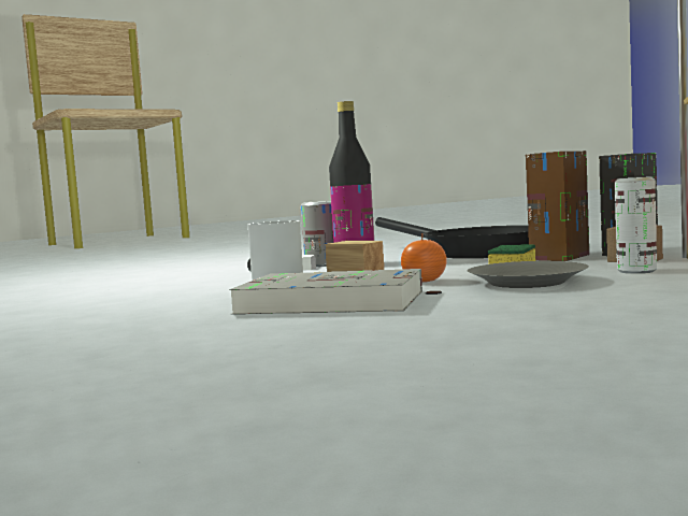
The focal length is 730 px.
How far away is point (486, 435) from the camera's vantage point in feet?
1.378

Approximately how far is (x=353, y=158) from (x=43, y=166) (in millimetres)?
1811

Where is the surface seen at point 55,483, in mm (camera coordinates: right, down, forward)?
(-155, 121, 391)

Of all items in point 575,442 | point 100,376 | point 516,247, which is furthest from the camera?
point 516,247

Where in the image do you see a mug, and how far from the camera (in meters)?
(275, 247), 1.097 meters

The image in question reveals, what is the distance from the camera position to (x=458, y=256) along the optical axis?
1.368 m

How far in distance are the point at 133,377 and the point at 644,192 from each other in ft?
2.421

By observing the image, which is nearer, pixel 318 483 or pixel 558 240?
pixel 318 483

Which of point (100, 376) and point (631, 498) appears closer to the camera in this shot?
point (631, 498)

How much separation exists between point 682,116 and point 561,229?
0.252 meters

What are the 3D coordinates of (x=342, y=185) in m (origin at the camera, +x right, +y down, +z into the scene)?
(-0.003, -0.130, 1.308)

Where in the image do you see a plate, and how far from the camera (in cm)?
(528, 270), 106.1 cm

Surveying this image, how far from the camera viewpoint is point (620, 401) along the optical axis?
466mm

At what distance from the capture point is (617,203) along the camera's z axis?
3.387ft

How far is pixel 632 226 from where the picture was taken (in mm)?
1016

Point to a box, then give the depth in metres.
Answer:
[558,204], 1.217 metres

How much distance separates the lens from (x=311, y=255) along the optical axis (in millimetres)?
1361

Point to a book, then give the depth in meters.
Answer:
[328, 291], 0.868 meters

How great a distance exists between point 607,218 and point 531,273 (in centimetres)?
28.1

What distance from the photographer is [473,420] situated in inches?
17.62

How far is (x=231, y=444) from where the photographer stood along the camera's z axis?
433 mm
